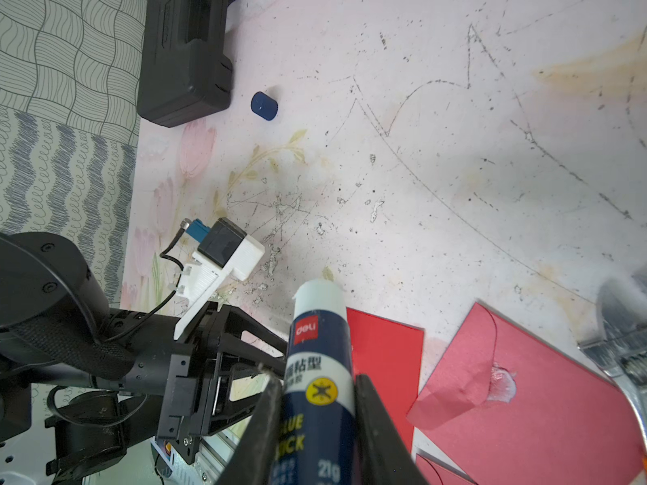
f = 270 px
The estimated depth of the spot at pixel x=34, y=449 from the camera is 30.9 centimeters.
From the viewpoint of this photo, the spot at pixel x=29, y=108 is 48.3 centimeters away.
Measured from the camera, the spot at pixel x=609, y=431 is 17.2 centimeters away.
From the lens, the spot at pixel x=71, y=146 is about 53.8 centimeters away.
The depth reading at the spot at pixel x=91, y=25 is 54.1 centimeters.
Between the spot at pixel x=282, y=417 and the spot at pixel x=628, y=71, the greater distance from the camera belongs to the spot at pixel x=628, y=71.
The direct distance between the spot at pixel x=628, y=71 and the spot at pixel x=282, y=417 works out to 26.6 centimeters.
